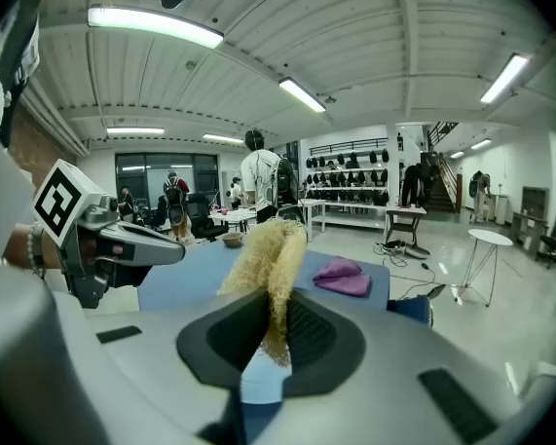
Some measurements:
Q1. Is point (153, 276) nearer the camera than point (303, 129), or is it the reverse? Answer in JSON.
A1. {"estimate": "point (153, 276)"}

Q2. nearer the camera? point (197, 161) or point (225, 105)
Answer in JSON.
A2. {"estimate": "point (225, 105)"}

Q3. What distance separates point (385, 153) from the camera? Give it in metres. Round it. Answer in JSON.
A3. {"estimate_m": 2.3}

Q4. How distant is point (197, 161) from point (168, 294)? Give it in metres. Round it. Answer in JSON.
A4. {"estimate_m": 5.4}

